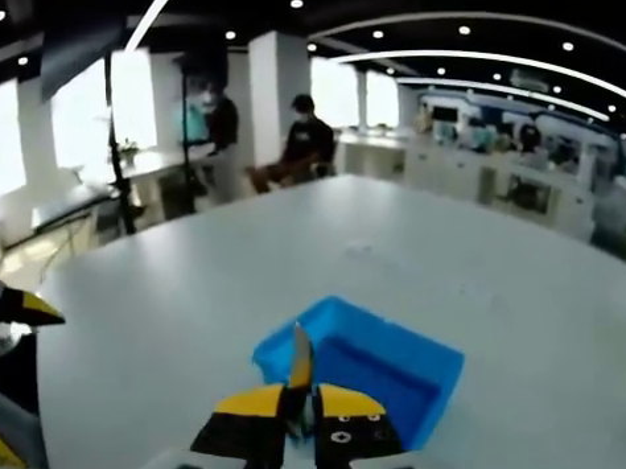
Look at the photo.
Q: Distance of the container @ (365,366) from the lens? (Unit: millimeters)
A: 281
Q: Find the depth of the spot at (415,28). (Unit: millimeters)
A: 3010
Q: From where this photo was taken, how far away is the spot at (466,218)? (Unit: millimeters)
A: 727
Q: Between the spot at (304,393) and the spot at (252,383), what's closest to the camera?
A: spot at (304,393)
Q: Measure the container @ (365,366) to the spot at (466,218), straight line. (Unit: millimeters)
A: 623
